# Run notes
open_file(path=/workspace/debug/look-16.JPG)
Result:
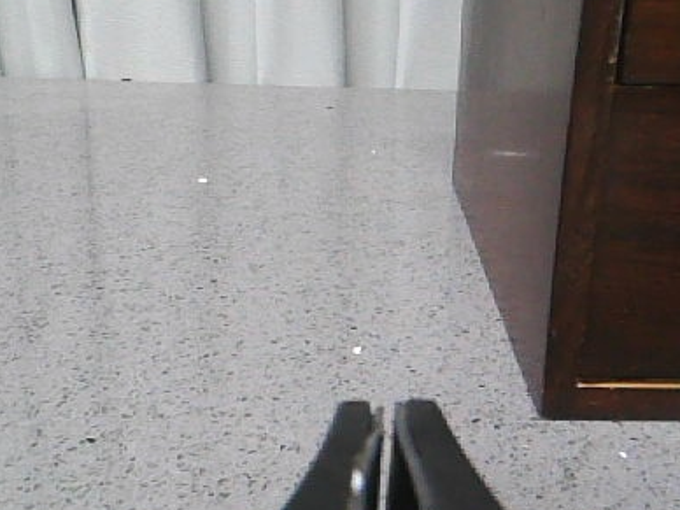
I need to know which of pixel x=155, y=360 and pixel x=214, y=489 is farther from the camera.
Pixel x=155, y=360 sits farther back.
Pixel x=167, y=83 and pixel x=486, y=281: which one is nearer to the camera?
That would be pixel x=486, y=281.
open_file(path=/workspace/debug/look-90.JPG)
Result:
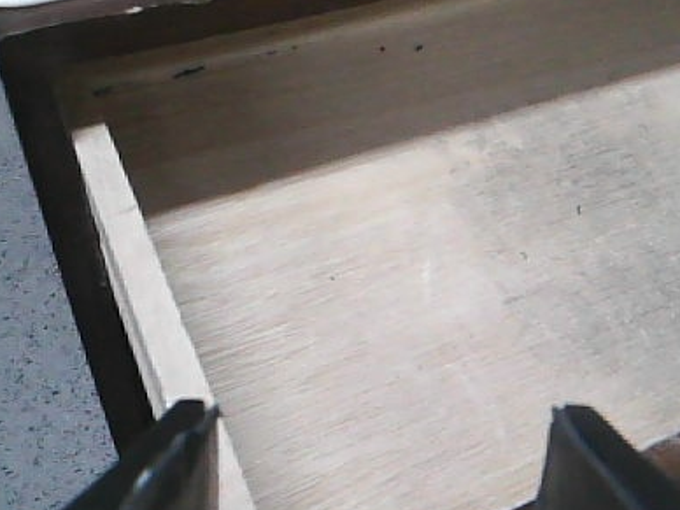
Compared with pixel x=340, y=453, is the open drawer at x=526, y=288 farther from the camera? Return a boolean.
true
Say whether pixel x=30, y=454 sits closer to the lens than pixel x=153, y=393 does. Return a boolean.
false
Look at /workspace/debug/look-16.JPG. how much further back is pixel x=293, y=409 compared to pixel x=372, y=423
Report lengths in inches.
Estimated 7.8 inches.
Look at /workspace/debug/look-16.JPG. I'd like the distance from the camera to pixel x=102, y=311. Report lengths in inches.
About 14.5 inches.
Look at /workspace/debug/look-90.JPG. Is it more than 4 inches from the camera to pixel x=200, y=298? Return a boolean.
true
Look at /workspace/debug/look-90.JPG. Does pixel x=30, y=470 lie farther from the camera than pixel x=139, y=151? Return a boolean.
true
